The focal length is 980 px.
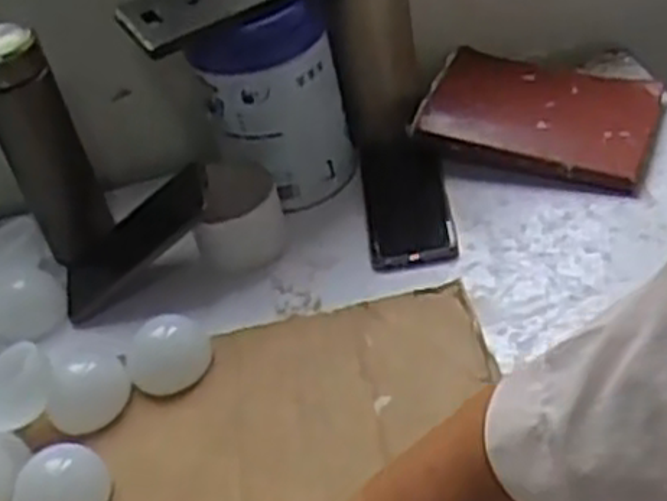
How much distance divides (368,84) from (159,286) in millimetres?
267

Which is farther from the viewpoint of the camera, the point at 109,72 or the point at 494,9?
the point at 494,9

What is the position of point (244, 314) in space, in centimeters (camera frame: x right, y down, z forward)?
(-7.4, 5.2, 84.0)

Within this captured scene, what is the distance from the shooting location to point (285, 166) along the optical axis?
0.90 meters

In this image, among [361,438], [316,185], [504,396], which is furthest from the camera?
[316,185]

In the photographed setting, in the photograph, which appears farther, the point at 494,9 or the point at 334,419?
the point at 494,9

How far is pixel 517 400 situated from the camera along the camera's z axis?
15.23 inches

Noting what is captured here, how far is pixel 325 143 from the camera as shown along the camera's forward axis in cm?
90.8

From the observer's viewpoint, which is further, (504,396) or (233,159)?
(233,159)

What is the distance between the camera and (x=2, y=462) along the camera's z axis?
73.9cm

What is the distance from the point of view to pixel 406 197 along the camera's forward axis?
1.01 m

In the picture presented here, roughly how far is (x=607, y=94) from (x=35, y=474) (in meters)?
0.60

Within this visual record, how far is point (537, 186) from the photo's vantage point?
88.8 centimetres

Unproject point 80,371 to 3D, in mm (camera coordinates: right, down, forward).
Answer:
(-198, 93, 796)

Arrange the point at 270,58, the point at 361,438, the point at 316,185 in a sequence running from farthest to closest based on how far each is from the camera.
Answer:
1. the point at 316,185
2. the point at 270,58
3. the point at 361,438

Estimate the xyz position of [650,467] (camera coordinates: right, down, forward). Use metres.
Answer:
(0.105, 0.071, 0.328)

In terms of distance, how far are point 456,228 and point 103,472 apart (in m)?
0.35

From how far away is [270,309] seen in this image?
0.84 metres

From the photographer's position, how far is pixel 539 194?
88.1cm

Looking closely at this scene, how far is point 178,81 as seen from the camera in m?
0.95

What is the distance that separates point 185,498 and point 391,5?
45.0 centimetres

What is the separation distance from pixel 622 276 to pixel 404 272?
0.589ft

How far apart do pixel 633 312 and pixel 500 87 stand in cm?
63.6
